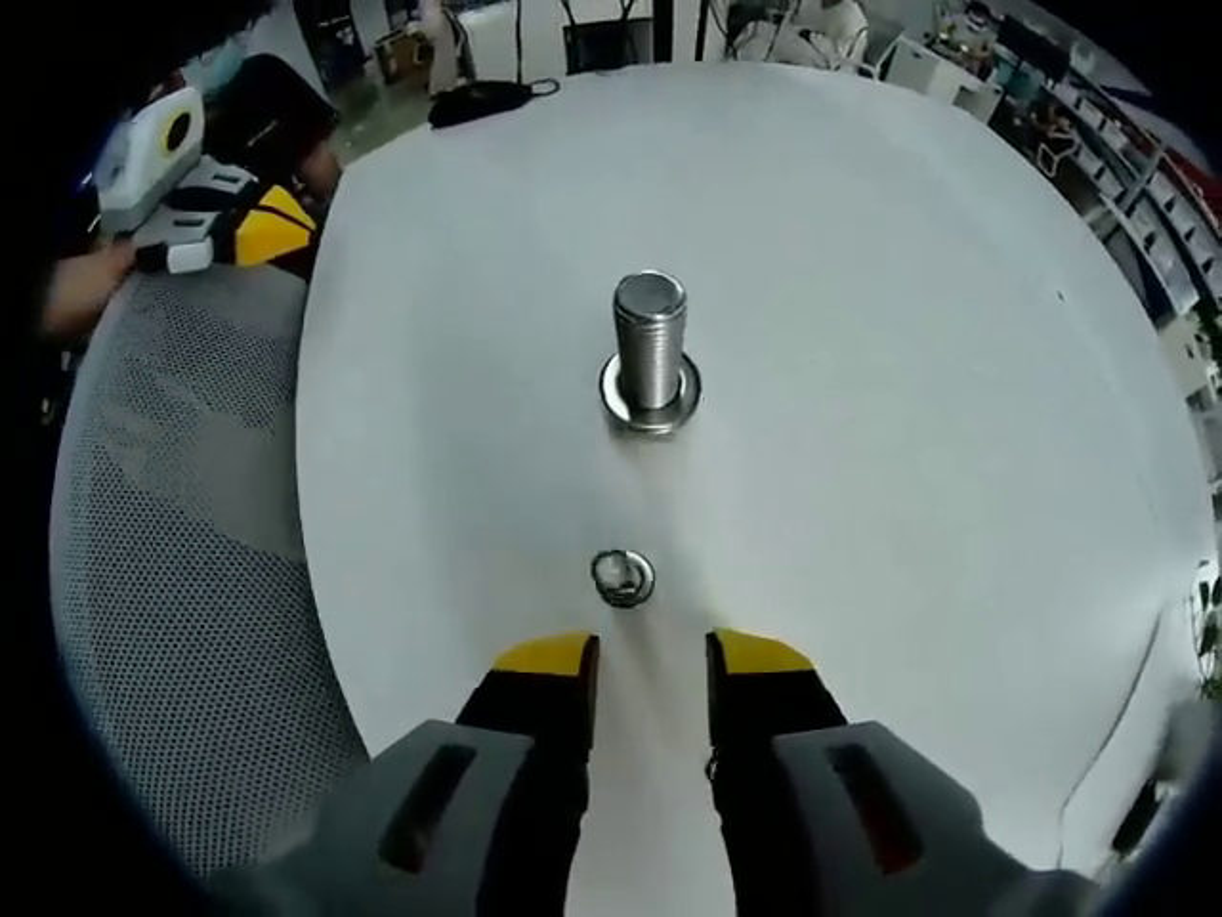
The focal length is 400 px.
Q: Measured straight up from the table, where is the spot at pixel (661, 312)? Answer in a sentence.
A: Measured up from the table, the spot at pixel (661, 312) is at 66 millimeters.
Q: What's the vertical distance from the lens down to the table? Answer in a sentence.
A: The camera is 146 millimeters above the table.
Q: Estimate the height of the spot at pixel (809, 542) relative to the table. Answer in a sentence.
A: Relative to the table, the height of the spot at pixel (809, 542) is 0 millimeters.
